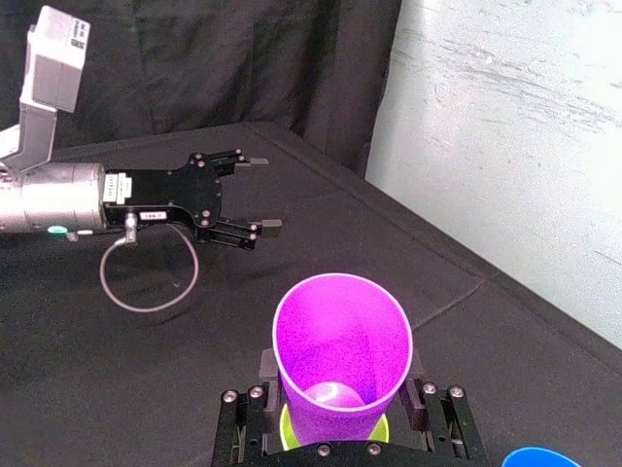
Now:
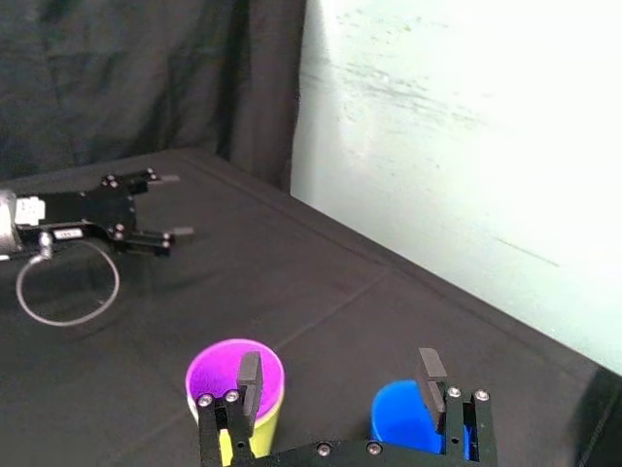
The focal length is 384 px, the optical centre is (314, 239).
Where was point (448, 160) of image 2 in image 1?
[554, 158]
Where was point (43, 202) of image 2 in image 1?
[130, 179]
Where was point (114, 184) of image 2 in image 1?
[201, 163]
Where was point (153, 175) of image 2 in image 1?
[241, 156]
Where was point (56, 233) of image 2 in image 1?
[142, 214]
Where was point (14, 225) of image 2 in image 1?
[101, 202]
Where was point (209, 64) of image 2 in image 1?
[295, 33]
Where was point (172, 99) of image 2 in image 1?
[253, 69]
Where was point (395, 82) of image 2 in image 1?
[500, 64]
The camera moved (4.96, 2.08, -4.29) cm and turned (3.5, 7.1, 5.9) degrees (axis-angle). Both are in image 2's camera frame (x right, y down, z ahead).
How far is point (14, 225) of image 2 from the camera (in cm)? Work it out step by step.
Match in image 1: (101, 202)
Lens distortion: small
With the camera's turn undone = (101, 202) rotated by (-3.5, -7.1, -5.9) degrees = (33, 250)
Shift in y = 250 − 225 = 25 px
Pixels from centre = 250 − 239 = 11 px
Depth = (focal length × move down − pixels from centre × move ahead) ÷ shift = (384 × 2.08 − 11 × (-4.29)) ÷ 25 = (798.72 − (-47.19)) ÷ 25 = 845.91 ÷ 25 = 33.8 cm
